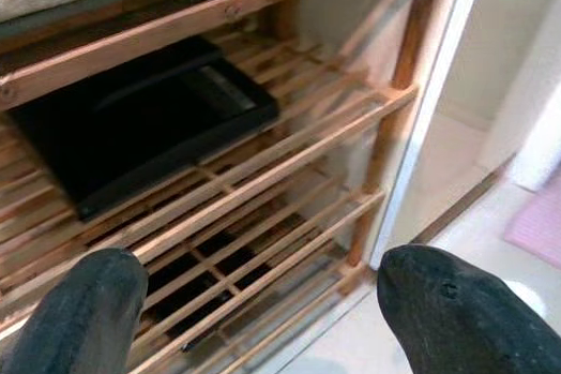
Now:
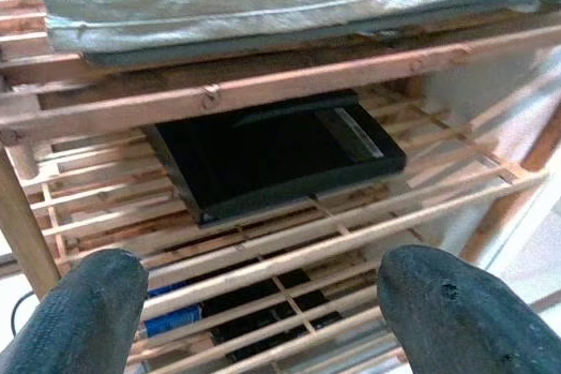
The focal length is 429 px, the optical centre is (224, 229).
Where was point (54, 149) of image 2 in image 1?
out of view
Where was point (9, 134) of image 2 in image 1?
out of view
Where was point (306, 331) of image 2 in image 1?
[235, 294]
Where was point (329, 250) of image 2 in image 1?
[217, 212]
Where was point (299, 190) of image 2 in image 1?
[175, 160]
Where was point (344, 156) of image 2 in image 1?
[215, 115]
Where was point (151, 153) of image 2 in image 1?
[22, 155]
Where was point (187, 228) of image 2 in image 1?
[72, 225]
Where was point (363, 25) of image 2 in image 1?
out of view
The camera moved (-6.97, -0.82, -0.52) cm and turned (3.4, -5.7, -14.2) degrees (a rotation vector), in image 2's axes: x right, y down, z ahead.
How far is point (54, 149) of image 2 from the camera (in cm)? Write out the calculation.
Same point in image 1: out of view, so can't triangulate
Estimated depth ~ 57.4 cm
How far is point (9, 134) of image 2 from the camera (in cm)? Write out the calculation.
Same point in image 1: out of view, so can't triangulate
Estimated depth ~ 22.7 cm
